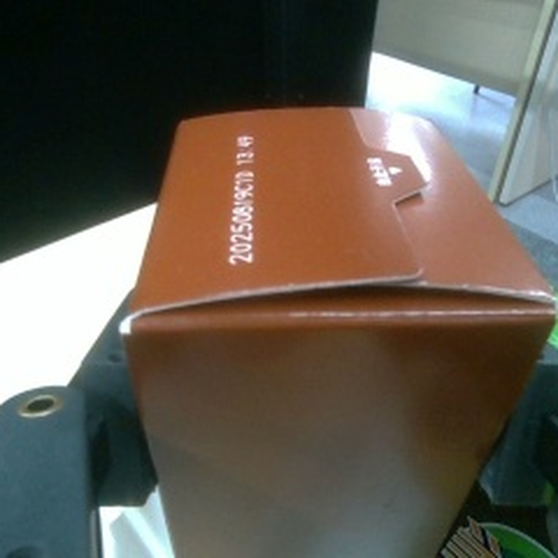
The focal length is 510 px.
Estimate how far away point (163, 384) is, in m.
0.065
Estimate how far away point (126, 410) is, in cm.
7.7
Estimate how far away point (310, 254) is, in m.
0.065
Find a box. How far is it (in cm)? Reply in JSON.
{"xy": [338, 324], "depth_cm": 6.0}
